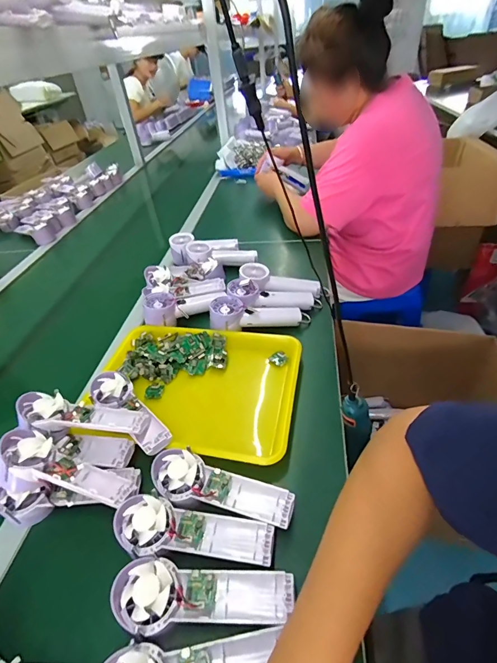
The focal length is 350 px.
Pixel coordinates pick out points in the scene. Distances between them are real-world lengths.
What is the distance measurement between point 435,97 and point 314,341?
2435 mm

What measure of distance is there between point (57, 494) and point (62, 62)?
627mm

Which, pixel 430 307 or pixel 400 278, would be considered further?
pixel 430 307

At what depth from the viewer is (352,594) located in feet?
0.86

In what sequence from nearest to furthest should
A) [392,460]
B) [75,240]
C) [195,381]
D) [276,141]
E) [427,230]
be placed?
[392,460]
[195,381]
[427,230]
[75,240]
[276,141]

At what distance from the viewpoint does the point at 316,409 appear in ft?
2.15

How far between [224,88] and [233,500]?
162.8 cm

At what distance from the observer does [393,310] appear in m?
1.14

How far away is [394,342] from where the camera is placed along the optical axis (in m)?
1.05

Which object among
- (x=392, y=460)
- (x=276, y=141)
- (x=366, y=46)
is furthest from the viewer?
(x=276, y=141)

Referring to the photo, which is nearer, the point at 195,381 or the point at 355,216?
the point at 195,381

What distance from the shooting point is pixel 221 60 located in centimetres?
142.3

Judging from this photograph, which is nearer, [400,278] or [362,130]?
[362,130]

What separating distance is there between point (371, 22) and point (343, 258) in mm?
543

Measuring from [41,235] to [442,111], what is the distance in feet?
6.88

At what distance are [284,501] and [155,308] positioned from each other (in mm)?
432

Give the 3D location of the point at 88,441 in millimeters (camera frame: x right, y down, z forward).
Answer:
(-227, 156, 499)

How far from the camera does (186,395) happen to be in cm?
58.5

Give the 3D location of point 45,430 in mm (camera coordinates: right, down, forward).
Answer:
(-275, 135, 476)

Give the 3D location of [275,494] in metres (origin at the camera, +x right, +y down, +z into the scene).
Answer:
(0.033, 0.196, 0.422)

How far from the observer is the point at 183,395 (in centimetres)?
58.5

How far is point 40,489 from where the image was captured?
0.45m

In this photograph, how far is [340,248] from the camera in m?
1.06
